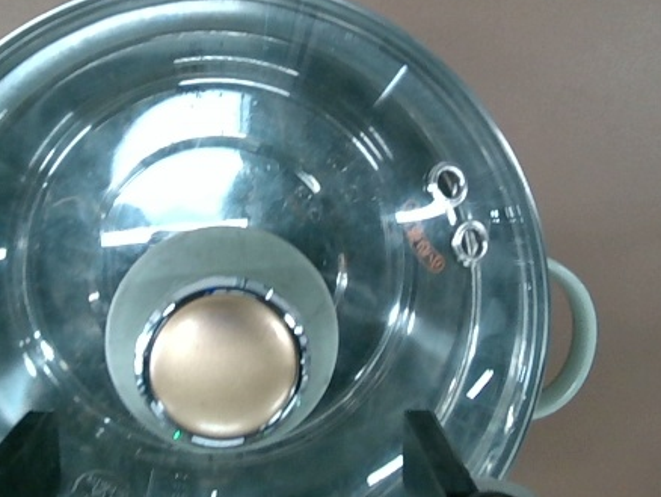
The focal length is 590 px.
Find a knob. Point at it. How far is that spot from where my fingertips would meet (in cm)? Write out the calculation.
Where the fingertips would meet: at (232, 422), depth: about 16.4 cm
Knob: at (224, 366), depth: about 14.7 cm
Ahead = object depth - fingertip depth = 14.7 - 16.4 = -1.7 cm
Right of the fingertips: about -0.1 cm
Down from the fingertips: about -2.1 cm
Straight-line distance = sqrt(ahead^2 + right^2 + down^2) = sqrt((-1.7)^2 + (-0.1)^2 + (-2.1)^2) = 2.7 cm
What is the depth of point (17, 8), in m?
0.325
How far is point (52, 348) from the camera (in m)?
0.258
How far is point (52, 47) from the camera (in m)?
0.205
